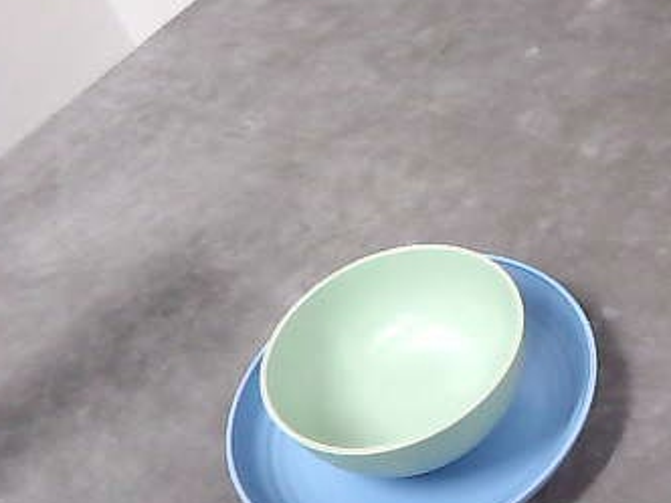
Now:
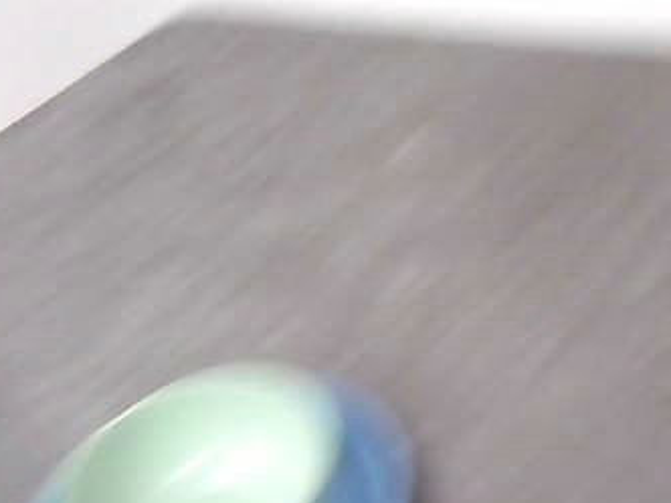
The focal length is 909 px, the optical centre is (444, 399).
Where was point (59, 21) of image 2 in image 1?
out of view
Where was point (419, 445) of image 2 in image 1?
[607, 320]
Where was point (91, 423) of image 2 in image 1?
[288, 292]
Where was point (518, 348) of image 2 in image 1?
out of view
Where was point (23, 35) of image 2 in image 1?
out of view
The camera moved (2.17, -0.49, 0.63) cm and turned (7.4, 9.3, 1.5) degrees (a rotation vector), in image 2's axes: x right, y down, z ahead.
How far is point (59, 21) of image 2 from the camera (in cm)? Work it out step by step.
Match in image 1: out of view, so can't triangulate
Depth: about 115.7 cm
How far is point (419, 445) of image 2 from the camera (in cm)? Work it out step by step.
Match in image 1: (607, 320)
Lens distortion: small
With the camera's turn undone = (607, 320) rotated by (-7.4, -9.3, -1.5) degrees = (457, 436)
Parallax in x = 457 - 419 = 38 px
Pixels from centre = 457 - 444 = 13 px
Depth = (focal length * move right - pixels from centre * move ahead) / parallax = (909 * 2.17 - 13 * 0.63) / 38 = (1972.53 - 8.19) / 38 = 1964.34 / 38 = 51.7 cm
